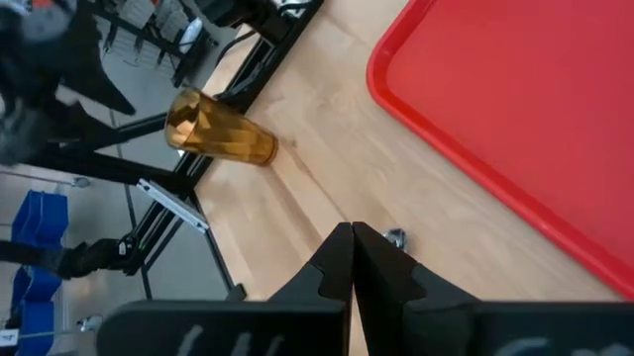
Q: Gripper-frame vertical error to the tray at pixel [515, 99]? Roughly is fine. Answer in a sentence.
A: In the wrist camera image, the vertical offset of the tray at pixel [515, 99] from the gripper's pointing line is 19 millimeters up.
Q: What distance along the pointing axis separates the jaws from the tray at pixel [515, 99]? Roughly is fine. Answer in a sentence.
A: The forward distance from the fingertips along the tool axis to the tray at pixel [515, 99] is 238 millimeters.
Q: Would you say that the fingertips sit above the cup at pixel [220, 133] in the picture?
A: No.
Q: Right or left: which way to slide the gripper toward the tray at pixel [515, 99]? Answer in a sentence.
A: With the gripper as reference, the tray at pixel [515, 99] sits to the right.
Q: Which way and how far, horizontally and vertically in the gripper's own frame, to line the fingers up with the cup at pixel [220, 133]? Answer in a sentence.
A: It's 149 millimeters to the left and 40 millimeters down in the gripper's frame.
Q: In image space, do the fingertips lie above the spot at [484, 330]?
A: Yes.
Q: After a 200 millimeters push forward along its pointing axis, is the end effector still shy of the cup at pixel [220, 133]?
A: Yes.
